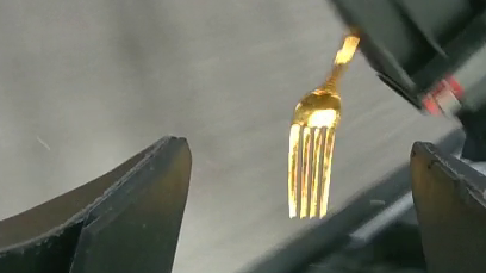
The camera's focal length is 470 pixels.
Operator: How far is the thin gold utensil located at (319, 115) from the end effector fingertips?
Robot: 3.6in, roughly.
